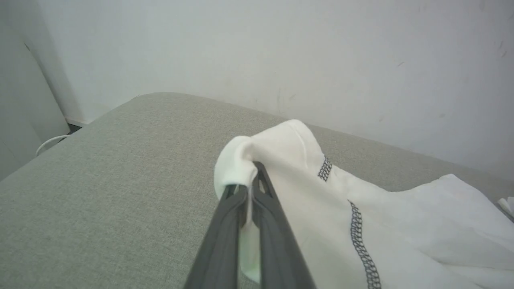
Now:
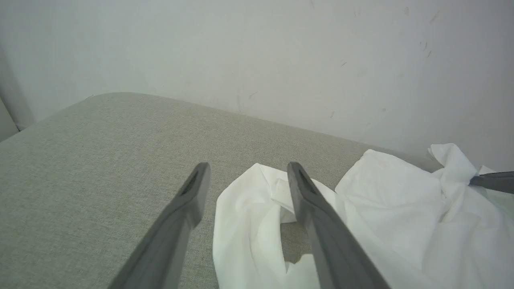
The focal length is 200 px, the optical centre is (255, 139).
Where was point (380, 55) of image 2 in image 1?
[444, 55]
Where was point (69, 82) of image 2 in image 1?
[114, 79]
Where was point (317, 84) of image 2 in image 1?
[367, 86]
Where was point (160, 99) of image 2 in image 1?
[204, 101]
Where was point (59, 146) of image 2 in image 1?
[114, 153]
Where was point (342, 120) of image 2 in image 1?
[391, 125]
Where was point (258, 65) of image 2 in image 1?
[302, 65]
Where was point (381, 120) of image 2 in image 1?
[437, 127]
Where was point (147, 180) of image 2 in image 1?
[203, 196]
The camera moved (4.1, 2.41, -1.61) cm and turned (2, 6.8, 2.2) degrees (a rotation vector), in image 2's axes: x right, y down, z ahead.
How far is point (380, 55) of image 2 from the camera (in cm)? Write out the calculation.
Match in image 1: (444, 55)
Lens distortion: too large to triangulate
Depth ≈ 45.8 cm
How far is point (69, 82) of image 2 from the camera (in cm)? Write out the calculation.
Match in image 1: (114, 79)
Lens distortion: too large to triangulate
Depth ≈ 58.9 cm
